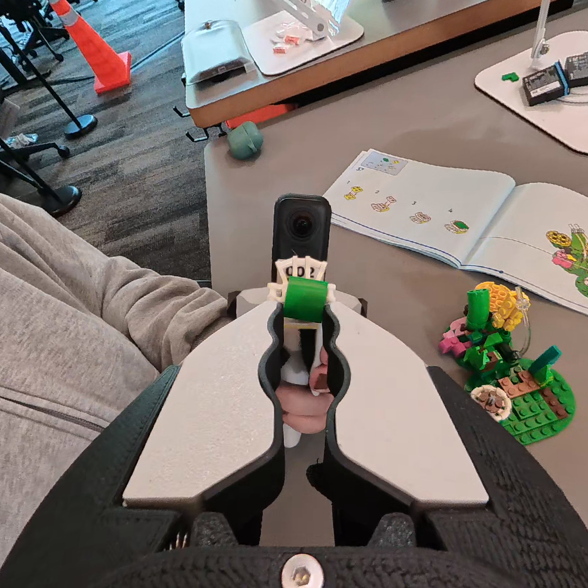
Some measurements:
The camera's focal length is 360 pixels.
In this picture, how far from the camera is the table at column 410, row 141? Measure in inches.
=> roughly 19.1 inches
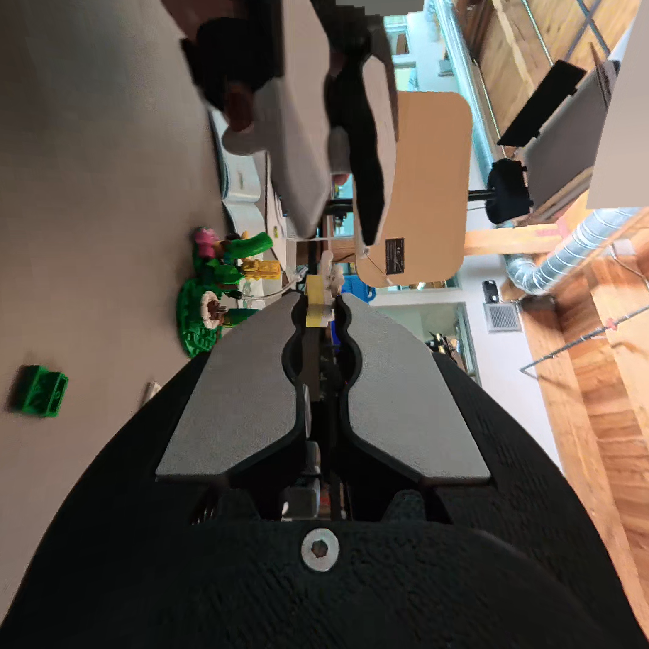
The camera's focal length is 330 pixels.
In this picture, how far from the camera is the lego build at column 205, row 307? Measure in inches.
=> roughly 9.4 inches
